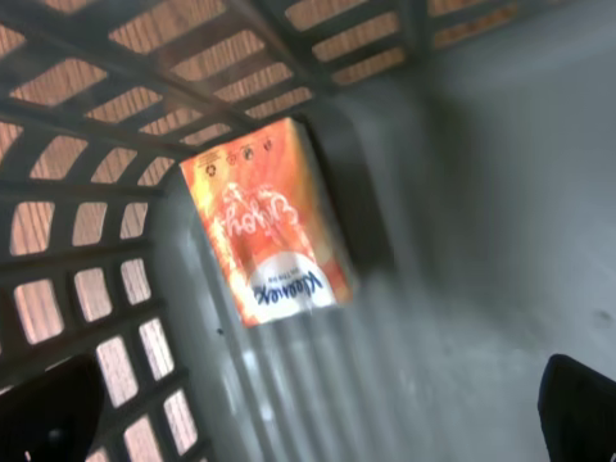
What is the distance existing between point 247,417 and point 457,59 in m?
0.190

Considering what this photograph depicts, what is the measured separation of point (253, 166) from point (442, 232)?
0.083 meters

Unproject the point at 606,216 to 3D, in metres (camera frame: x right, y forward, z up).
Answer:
(0.116, 0.159, 0.006)

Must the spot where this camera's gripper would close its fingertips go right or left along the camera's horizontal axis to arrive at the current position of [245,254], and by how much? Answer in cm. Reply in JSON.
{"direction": "left", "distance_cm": 2.5}

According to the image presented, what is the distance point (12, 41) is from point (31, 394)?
0.073 meters

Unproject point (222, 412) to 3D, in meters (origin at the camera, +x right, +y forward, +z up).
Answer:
(-0.042, 0.207, -0.090)

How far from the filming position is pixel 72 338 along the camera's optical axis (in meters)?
0.154

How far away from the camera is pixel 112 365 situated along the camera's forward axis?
0.540ft

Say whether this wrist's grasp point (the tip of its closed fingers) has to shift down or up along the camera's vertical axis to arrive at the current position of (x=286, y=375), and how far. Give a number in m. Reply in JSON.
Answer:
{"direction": "down", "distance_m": 0.036}

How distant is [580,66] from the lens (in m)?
0.155

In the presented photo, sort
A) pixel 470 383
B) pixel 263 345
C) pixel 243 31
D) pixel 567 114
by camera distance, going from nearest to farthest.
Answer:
pixel 243 31 → pixel 567 114 → pixel 470 383 → pixel 263 345

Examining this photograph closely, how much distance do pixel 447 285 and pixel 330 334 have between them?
5.8cm

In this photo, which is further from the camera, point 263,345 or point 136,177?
point 263,345

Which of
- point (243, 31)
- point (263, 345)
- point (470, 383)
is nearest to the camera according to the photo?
point (243, 31)

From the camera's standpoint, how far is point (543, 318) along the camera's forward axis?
0.553 ft

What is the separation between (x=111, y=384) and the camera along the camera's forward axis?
0.089m

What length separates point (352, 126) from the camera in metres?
0.178

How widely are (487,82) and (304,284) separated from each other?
108 mm

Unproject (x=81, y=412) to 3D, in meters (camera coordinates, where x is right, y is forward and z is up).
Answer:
(-0.043, 0.078, -0.034)

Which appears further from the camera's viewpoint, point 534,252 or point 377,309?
point 377,309

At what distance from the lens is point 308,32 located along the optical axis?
0.119 meters

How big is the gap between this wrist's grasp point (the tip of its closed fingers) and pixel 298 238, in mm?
74

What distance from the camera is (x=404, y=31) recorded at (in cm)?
13.3

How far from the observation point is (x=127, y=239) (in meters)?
0.187

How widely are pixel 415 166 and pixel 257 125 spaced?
0.068 metres

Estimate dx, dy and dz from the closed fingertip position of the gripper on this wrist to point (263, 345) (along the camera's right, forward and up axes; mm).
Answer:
(-22, 109, -22)
